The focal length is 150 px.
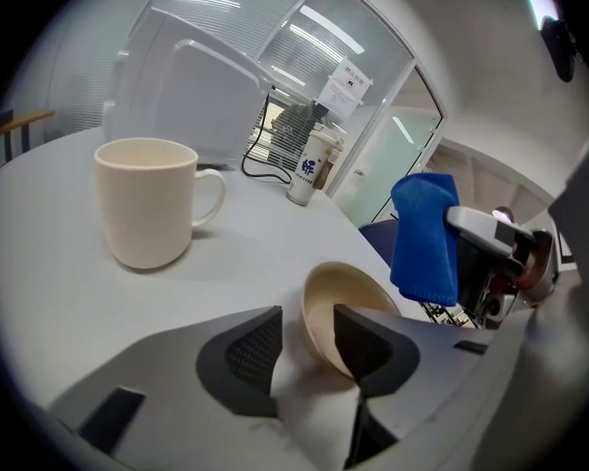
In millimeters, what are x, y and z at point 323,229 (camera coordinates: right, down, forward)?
(64, -13, 318)

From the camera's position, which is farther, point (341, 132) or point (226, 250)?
point (341, 132)

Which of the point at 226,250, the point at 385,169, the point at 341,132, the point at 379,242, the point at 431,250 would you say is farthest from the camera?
the point at 385,169

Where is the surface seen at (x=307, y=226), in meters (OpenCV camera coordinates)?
(0.026, -0.018, 0.294)

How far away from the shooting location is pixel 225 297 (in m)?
0.12

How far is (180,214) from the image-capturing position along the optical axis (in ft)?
0.33

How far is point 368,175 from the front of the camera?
168.0cm

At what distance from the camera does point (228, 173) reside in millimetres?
336

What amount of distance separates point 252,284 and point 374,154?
1.88 m

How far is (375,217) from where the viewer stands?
6.068 ft

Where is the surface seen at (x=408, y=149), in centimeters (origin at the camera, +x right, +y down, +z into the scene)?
(141.3, -108.7, 135.0)

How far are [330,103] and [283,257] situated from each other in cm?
125.1

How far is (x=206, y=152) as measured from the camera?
259mm

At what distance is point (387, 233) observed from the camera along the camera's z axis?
2.473 ft

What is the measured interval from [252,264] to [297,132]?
116.2 cm

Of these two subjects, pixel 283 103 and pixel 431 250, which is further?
pixel 283 103

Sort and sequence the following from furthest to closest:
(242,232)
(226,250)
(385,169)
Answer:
(385,169) > (242,232) > (226,250)

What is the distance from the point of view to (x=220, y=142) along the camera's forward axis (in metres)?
0.27

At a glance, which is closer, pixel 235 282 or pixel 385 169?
pixel 235 282

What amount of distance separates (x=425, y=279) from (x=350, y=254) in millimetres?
180

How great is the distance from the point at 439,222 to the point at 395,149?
6.372 ft

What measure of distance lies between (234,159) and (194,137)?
12.3 cm

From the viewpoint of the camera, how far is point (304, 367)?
96 millimetres
